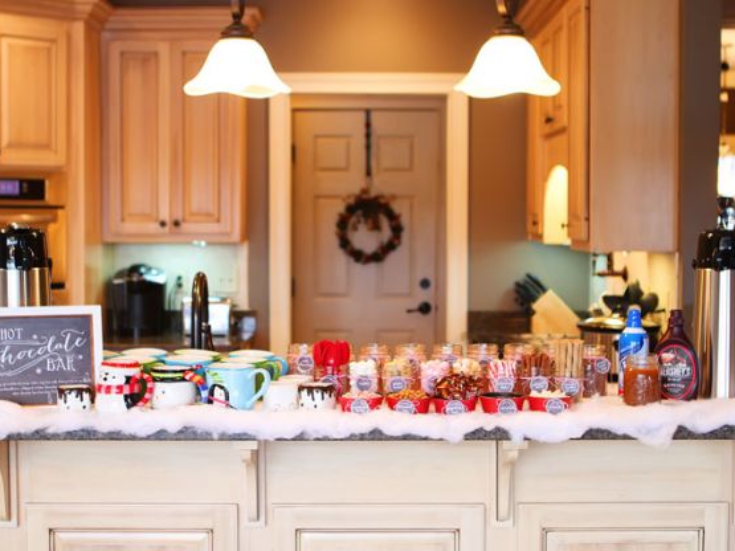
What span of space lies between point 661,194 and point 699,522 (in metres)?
1.74

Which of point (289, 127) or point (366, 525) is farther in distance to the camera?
point (289, 127)

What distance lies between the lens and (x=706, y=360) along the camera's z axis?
2520 millimetres

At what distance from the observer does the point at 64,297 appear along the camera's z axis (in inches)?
189

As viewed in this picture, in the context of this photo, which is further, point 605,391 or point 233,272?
point 233,272

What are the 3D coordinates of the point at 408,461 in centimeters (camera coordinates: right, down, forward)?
(10, 46, 246)

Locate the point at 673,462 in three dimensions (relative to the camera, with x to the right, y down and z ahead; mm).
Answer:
(769, 471, 2475)

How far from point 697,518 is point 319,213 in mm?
3533

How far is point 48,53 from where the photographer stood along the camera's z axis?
473 cm

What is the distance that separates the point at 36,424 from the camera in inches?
90.3

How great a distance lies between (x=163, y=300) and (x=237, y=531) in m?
3.01

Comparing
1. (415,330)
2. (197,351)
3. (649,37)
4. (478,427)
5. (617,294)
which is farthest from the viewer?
(415,330)

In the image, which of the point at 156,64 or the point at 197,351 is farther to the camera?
the point at 156,64

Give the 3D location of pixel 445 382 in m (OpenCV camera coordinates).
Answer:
(0.19, 0.26, 2.41)

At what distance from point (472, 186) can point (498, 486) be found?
322cm

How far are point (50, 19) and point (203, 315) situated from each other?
239cm

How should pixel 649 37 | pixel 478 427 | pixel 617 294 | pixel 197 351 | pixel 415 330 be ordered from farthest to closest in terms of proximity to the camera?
1. pixel 415 330
2. pixel 617 294
3. pixel 649 37
4. pixel 197 351
5. pixel 478 427

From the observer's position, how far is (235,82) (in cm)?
265

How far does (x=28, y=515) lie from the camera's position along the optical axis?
2.47 metres

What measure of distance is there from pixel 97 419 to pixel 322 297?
342 cm

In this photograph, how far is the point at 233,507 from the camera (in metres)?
2.46

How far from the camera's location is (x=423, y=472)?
96.8 inches

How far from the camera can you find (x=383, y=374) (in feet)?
8.22
